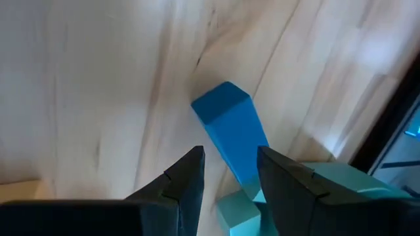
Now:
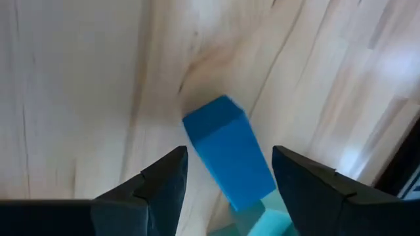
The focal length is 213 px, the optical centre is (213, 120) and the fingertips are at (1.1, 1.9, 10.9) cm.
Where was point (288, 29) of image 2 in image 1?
[292, 8]
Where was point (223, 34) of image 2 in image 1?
[238, 10]
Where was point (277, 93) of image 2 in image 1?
[279, 71]
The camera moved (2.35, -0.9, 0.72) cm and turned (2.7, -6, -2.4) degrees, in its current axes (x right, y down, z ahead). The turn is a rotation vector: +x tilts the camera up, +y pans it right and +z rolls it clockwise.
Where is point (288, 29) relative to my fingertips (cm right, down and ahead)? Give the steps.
Match in image 1: (292, 8)
Lens distortion: small
Corrected for the turn = (292, 8) rotated by (-2.7, 6, 2.4) degrees = (321, 20)
Parallax in x = 321 - 288 = 33 px
Pixels from centre = 321 - 213 = 108 px
Depth = (focal length · move right - pixels from centre · move ahead) / parallax = (213 · 2.35 - 108 · 0.72) / 33 = (500.55 - 77.76) / 33 = 422.79 / 33 = 12.8 cm
Right of the camera = (x - centre x) · depth / focal length = (288 - 213) · 12.8 / 213 = 4.5 cm
Down from the camera = (y - centre y) · depth / focal length = (29 - 120) · 12.8 / 213 = -5.5 cm
From the fingertips = (right, down, depth) - fingertips = (4.5, -5.5, 12.8) - (1.1, 1.9, 10.9) = (3.4, -7.4, 1.9) cm
Would closing now pinch that exact spot? no
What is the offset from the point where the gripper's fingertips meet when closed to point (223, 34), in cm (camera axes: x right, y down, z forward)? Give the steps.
Match in image 1: (238, 10)
Lens distortion: small
Corrected for the turn = (238, 10) rotated by (-2.7, 6, 2.4) degrees = (265, 22)
Parallax in x = 265 - 223 = 42 px
Pixels from centre = 265 - 213 = 52 px
Depth = (focal length · move right - pixels from centre · move ahead) / parallax = (213 · 2.35 - 52 · 0.72) / 42 = (500.55 - 37.44) / 42 = 463.11 / 42 = 11.0 cm
Right of the camera = (x - centre x) · depth / focal length = (223 - 213) · 11.0 / 213 = 0.5 cm
Down from the camera = (y - centre y) · depth / focal length = (34 - 120) · 11.0 / 213 = -4.4 cm
From the fingertips = (right, down, depth) - fingertips = (0.5, -4.4, 11.0) - (1.1, 1.9, 10.9) = (-0.6, -6.3, 0.1) cm
Would closing now pinch that exact spot? no
